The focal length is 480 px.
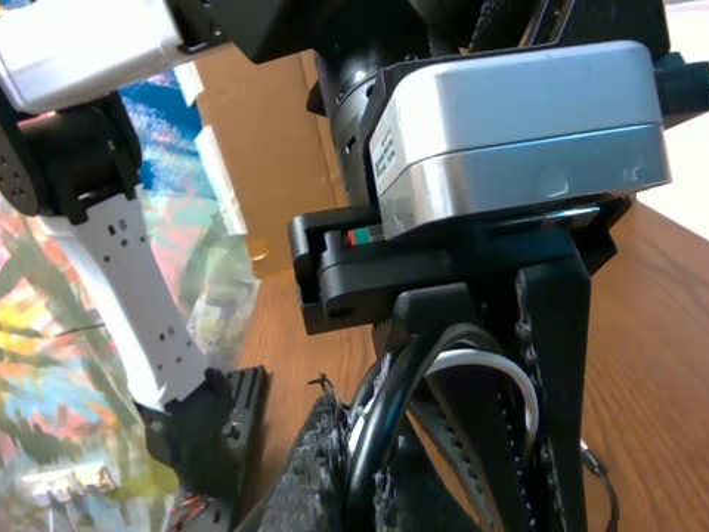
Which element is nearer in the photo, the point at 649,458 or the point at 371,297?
the point at 371,297

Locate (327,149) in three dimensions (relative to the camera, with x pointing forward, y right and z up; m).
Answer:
(0.944, -0.054, 0.229)

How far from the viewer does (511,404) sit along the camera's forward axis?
12.8 centimetres

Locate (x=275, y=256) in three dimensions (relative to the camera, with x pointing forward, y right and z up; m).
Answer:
(1.048, -0.173, 0.021)

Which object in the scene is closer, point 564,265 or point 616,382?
point 564,265

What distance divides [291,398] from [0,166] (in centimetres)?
46.4

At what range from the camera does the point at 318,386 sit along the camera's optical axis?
684 millimetres

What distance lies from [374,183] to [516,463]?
0.09 m

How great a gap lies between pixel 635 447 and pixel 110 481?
1363mm

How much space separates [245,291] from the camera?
43.23 inches

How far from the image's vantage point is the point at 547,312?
12.5 centimetres

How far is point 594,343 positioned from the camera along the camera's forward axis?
2.102 ft

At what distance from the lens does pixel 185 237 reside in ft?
3.39

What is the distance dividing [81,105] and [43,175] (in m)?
0.06

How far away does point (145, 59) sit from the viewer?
0.755 ft

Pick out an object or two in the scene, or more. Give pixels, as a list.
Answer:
- black cable (396, 390)
- white cable (485, 359)

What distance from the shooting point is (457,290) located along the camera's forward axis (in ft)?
0.41
